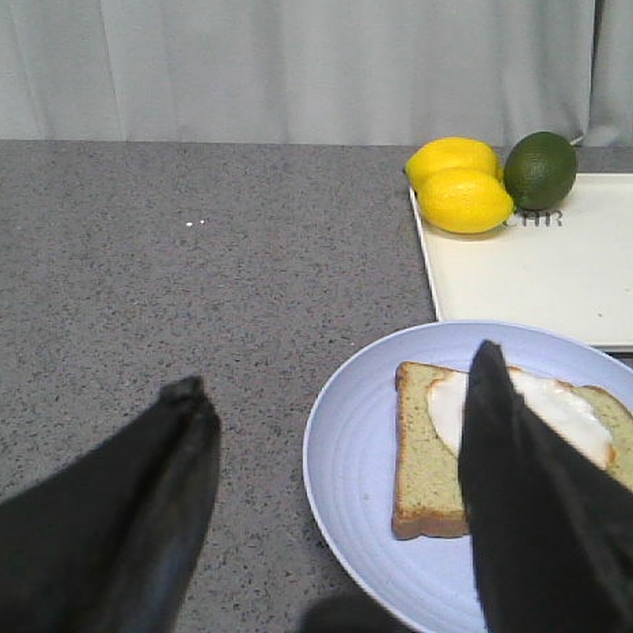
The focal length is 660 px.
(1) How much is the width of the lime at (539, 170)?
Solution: 6.5 cm
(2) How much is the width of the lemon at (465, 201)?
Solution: 5.6 cm
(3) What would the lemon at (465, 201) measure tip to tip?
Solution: 8.0 cm
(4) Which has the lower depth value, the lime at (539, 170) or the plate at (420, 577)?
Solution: The plate
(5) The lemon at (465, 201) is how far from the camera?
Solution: 57.2 cm
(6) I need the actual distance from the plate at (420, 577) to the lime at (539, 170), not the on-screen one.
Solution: 39.2 cm
